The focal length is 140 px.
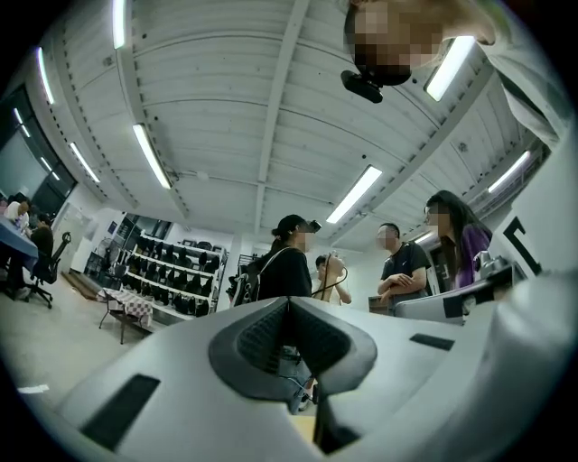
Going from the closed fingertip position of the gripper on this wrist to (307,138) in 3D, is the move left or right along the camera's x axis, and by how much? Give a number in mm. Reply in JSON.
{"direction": "right", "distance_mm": 241}

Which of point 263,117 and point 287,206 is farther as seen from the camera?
point 287,206

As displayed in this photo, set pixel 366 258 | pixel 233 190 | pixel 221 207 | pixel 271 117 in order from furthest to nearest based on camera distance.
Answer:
pixel 366 258 > pixel 221 207 > pixel 233 190 > pixel 271 117

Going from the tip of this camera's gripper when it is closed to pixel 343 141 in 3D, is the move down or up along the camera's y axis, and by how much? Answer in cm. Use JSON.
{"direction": "up", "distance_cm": 121.4}

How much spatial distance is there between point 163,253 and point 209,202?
1.453m

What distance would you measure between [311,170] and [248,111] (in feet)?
3.901

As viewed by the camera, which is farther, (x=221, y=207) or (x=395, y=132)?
(x=221, y=207)

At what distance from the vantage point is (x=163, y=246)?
7.143 ft

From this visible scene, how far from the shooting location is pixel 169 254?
7.143 feet

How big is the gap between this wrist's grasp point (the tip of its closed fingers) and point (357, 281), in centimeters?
464.0

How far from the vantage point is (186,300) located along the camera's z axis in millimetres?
1914

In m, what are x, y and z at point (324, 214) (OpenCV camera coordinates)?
(0.799, -0.354, 2.896)

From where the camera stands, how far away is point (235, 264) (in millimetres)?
2911

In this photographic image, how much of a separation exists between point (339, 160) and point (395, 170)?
0.963 metres

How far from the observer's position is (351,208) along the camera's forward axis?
8.605 ft

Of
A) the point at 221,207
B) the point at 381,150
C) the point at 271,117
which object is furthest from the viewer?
the point at 221,207

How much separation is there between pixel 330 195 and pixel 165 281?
137.43 inches

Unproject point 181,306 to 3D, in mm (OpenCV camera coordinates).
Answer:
(-1874, 1335, 1844)

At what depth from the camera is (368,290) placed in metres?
3.387

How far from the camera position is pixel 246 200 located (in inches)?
105.48

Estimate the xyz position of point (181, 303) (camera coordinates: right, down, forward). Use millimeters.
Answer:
(-1872, 1286, 1855)

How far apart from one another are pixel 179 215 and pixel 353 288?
5.526 m

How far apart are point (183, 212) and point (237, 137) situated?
244.6 centimetres

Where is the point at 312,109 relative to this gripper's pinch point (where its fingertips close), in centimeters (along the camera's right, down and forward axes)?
(26.3, -141.8, 111.3)

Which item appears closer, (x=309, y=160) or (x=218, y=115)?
(x=218, y=115)

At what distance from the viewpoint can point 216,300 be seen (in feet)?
7.743

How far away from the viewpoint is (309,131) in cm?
145.5
